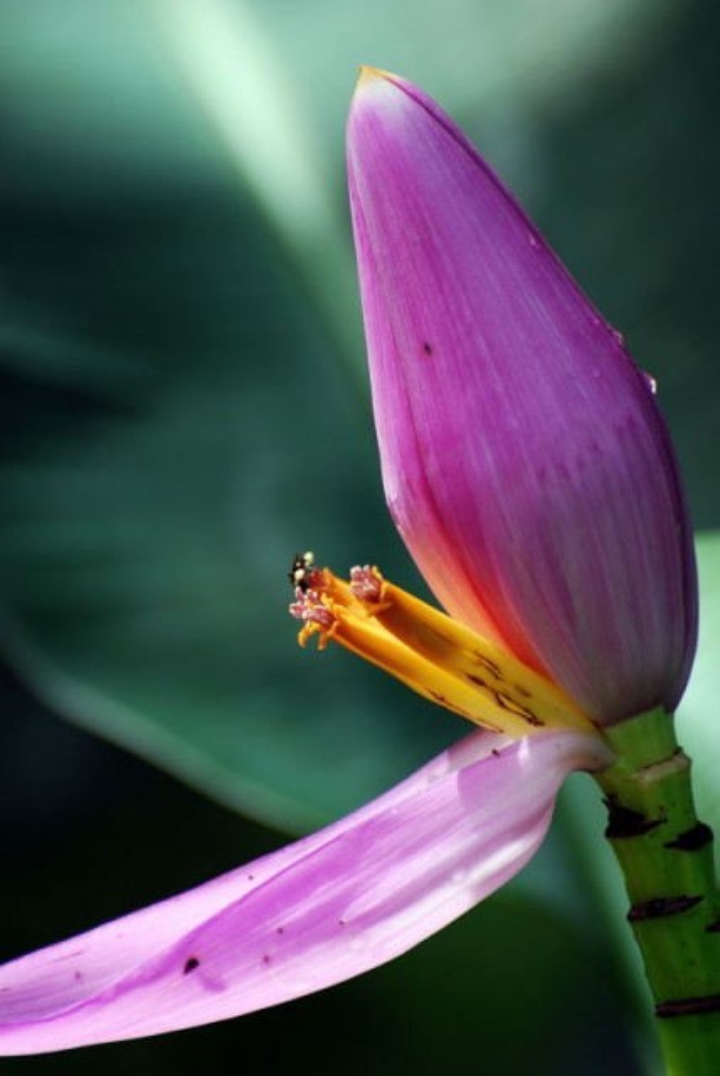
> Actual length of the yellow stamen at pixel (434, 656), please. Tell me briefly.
At its longest, the yellow stamen at pixel (434, 656) measures roughly 4.6 centimetres.
